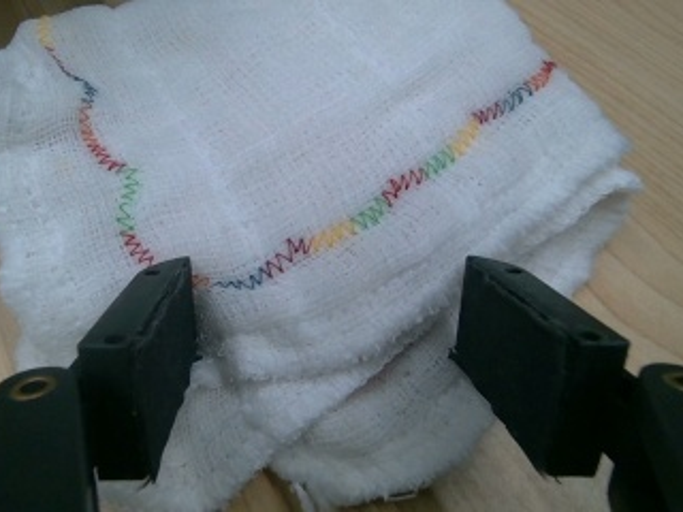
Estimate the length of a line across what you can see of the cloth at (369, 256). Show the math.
True span: about 13.2 cm
Edges: (1, 256), (594, 256)
Span in the image = 594 - 1 = 593 px
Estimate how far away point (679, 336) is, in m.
0.11
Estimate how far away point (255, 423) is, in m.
0.08
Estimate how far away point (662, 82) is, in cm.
15.6
